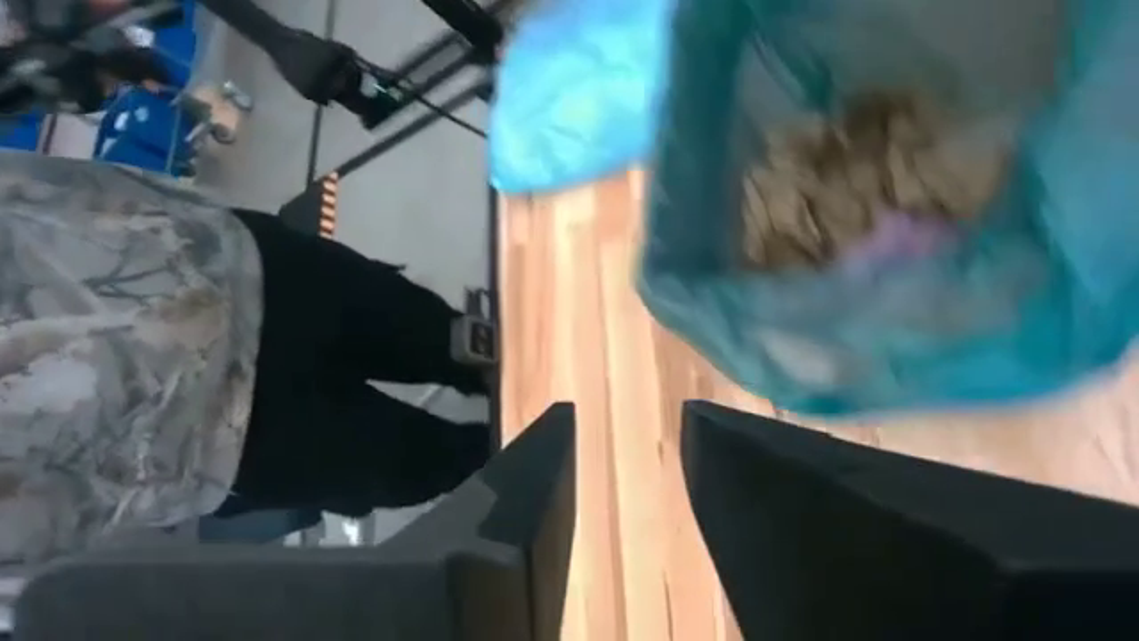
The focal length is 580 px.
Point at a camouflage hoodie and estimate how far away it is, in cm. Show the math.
Position in the image: (129, 259)
Endpoints: (130, 171), (130, 527)
Span in the image = 527 - 171 = 356 px
Real span: about 42.7 cm
Distance = focal length * real span / span in the image = 580 * 42.7 / 356 = 69.6 cm
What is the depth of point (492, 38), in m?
0.78
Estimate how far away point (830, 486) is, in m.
0.07
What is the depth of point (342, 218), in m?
2.52
